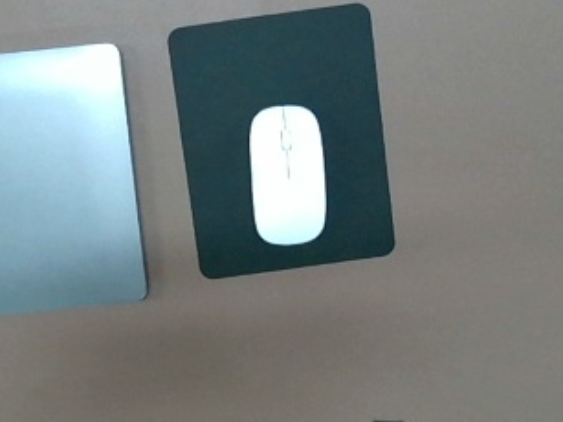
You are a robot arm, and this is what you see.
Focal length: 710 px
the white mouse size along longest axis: 11cm.
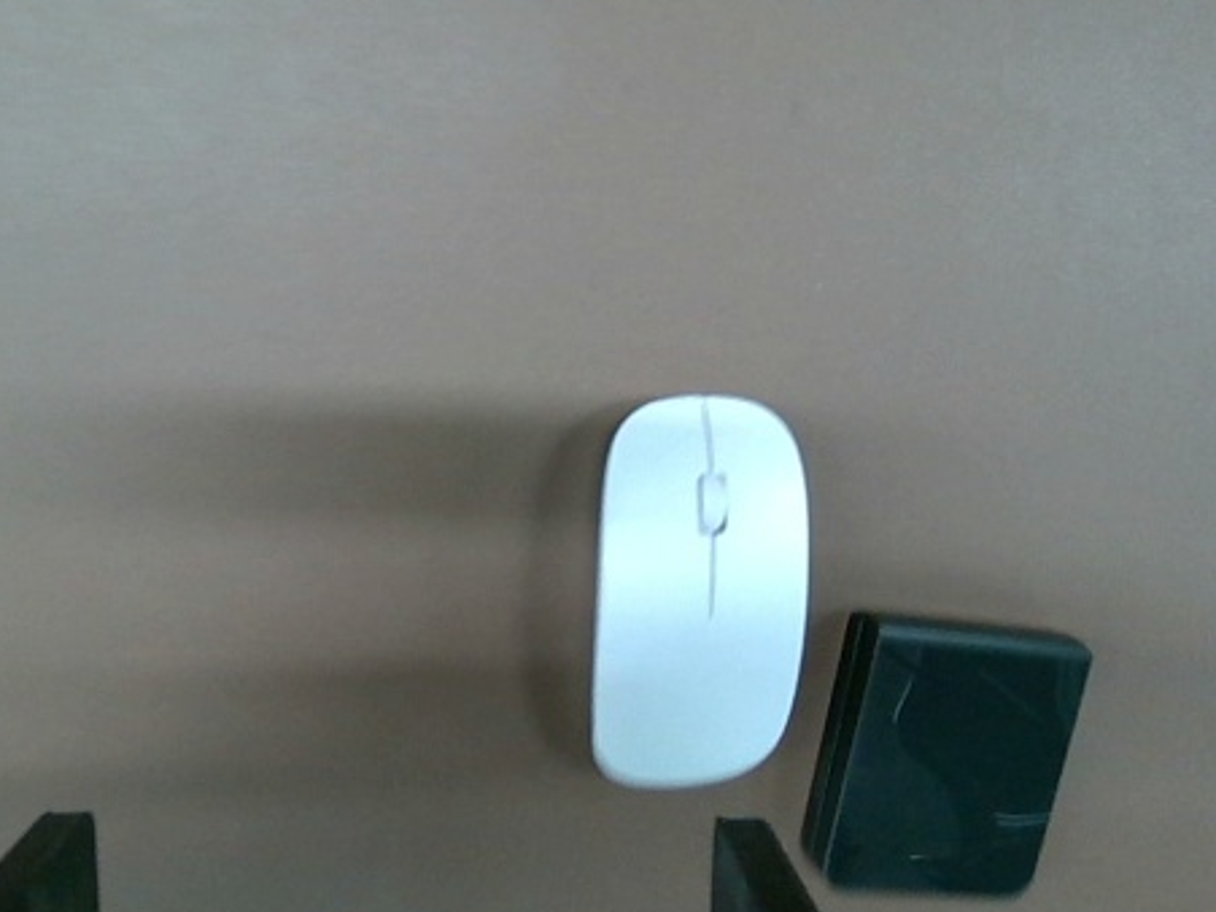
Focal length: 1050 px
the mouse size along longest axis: 11cm.
